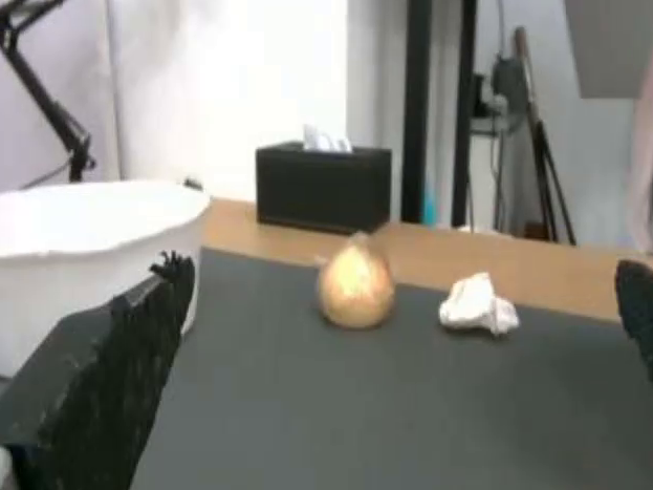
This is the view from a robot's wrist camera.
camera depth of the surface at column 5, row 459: 0.07 m.
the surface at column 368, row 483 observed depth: 0.32 m.
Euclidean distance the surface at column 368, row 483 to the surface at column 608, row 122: 2.82 m.
